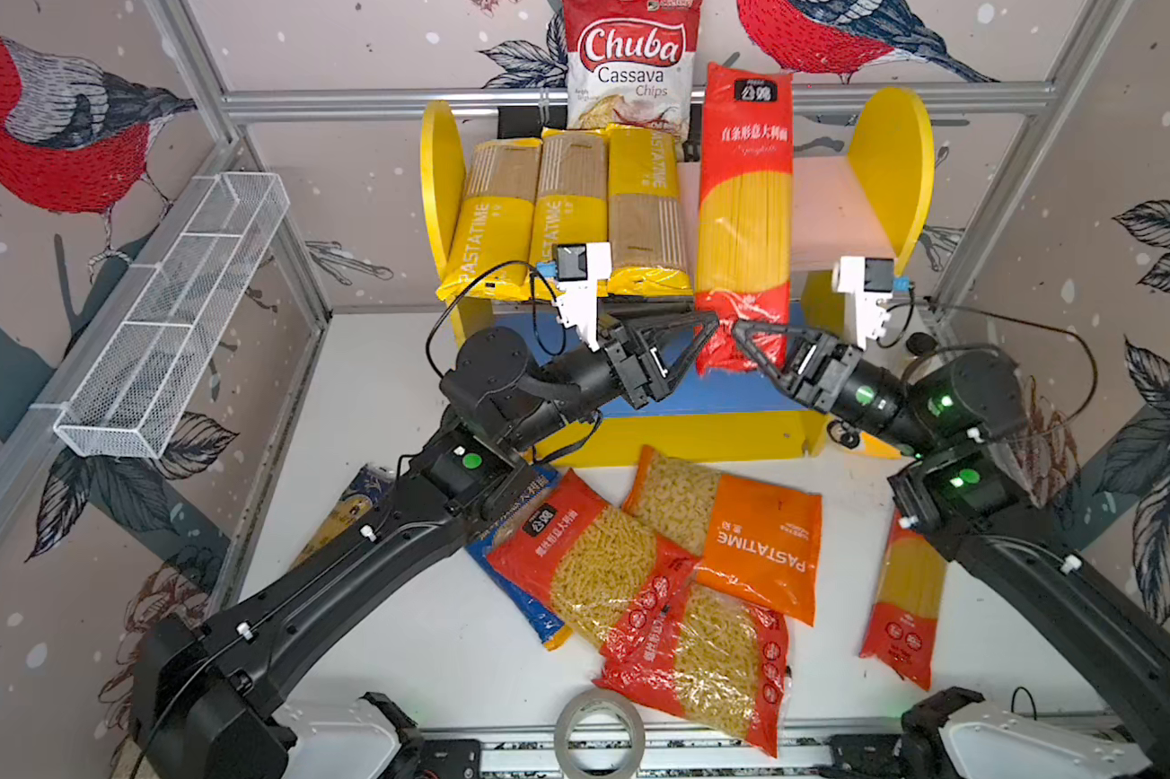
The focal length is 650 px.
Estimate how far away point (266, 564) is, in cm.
92.4
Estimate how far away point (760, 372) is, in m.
0.601
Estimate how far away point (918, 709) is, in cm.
68.7
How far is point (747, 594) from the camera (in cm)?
86.3
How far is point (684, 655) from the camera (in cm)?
79.2
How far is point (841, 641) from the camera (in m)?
0.841
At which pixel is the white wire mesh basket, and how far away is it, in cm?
(221, 243), 90.1 cm
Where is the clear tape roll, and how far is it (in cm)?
(611, 697), 76.4 cm
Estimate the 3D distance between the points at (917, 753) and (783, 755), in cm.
15.3
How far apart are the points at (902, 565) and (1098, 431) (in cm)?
31.7
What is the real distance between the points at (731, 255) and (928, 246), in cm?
77.1
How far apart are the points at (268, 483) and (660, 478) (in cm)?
63.5
